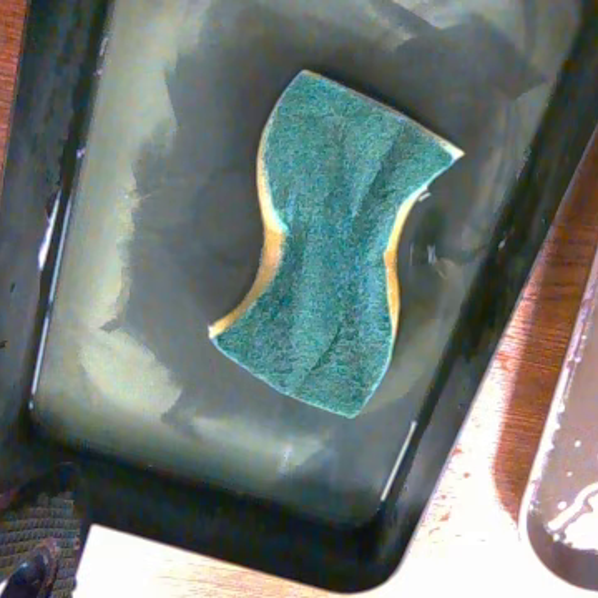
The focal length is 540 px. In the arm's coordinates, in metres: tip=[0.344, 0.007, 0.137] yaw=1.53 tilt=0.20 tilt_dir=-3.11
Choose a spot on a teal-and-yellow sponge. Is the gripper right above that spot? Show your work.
Teal-and-yellow sponge: at (329, 249)
Spot straight below the gripper: (360, 309)
Error right in the image: about -0.012 m
Error up in the image: about 0.024 m
Image right, in the arm's axes = (cos(yaw), sin(yaw)) = (cos(1.53), sin(1.53)) = (0.041, 0.999)
Image up, in the arm's axes = (-sin(yaw), cos(yaw)) = (-0.999, 0.041)
Move = error right * image right + error up * image up = -0.012 * (0.041, 0.999) + 0.024 * (-0.999, 0.041) = (-0.024, -0.011) m
Target = tip + move = (0.344, 0.007) + (-0.024, -0.011) = (0.320, -0.004) m
Distance to move = sqrt((-0.024)^2 + (-0.011)^2) = 0.026 m
Lined up (within 0.02 m)? 0.026 >= 0.02, so no
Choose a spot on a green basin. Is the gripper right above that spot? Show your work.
Green basin: at (57, 249)
Spot straight below the gripper: (360, 309)
Error right in the image: about -0.131 m
Error up in the image: about 0.019 m
Image right, in the arm's axes = (cos(yaw), sin(yaw)) = (cos(1.53), sin(1.53)) = (0.041, 0.999)
Image up, in the arm's axes = (-sin(yaw), cos(yaw)) = (-0.999, 0.041)
Move = error right * image right + error up * image up = -0.131 * (0.041, 0.999) + 0.019 * (-0.999, 0.041) = (-0.024, -0.130) m
Target = tip + move = (0.344, 0.007) + (-0.024, -0.130) = (0.320, -0.123) m
Distance to move = sqrt((-0.024)^2 + (-0.130)^2) = 0.132 m
Lined up (within 0.02 m)? 0.132 >= 0.02, so no
